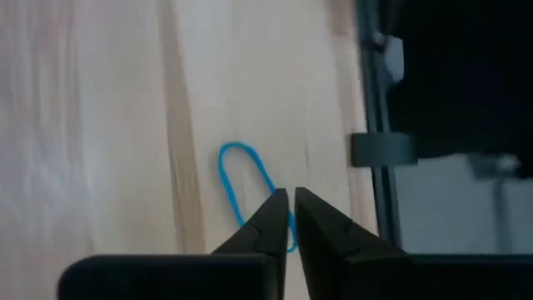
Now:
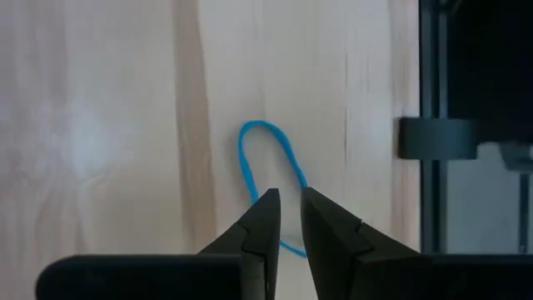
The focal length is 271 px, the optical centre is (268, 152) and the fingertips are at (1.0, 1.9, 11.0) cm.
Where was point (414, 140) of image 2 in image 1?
[364, 151]
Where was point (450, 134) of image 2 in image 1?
[393, 144]
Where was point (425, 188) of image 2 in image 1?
[378, 191]
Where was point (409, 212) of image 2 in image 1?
[366, 213]
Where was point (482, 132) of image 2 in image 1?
[422, 142]
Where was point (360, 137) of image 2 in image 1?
[319, 151]
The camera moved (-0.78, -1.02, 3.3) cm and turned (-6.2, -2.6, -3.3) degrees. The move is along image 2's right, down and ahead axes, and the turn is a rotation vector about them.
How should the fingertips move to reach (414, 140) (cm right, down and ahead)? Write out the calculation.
In image 1: (364, 151)
Lens distortion: small
With the camera's turn undone = (364, 151) rotated by (6.2, 2.6, 3.3) degrees = (379, 127)
Parallax in x = 379 − 414 = -35 px
Pixels from centre = 379 − 268 = 111 px
Depth = (focal length × move right − pixels from centre × move ahead) / parallax = (271 × (-0.78) − 111 × 3.3) / (-35) = (-211.38 − 366.3) / (-35) = -577.68 / (-35) = 16.5 cm
Right of the camera = (x − centre x) × depth / focal length = (414 − 268) × 16.5 / 271 = 8.9 cm
Down from the camera = (y − centre y) × depth / focal length = (140 − 152) × 16.5 / 271 = -0.7 cm
Offset = (right, down, depth) − fingertips = (8.9, -0.7, 16.5) − (1.0, 1.9, 11.0) = (7.9, -2.6, 5.5) cm
Between the fingers? no
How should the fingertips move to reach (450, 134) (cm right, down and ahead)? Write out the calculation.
In image 1: (393, 144)
Lens distortion: small
With the camera's turn undone = (393, 144) rotated by (6.2, 2.6, 3.3) degrees = (410, 122)
Parallax in x = 410 − 450 = -40 px
Pixels from centre = 410 − 268 = 142 px
Depth = (focal length × move right − pixels from centre × move ahead) / parallax = (271 × (-0.78) − 142 × 3.3) / (-40) = (-211.38 − 468.6) / (-40) = -679.98 / (-40) = 17.0 cm
Right of the camera ≈ 11.6 cm
Down from the camera ≈ -1.1 cm
Offset = (right, down, depth) − fingertips = (11.6, -1.1, 17.0) − (1.0, 1.9, 11.0) = (10.6, -3.0, 6.0) cm
Between the fingers? no
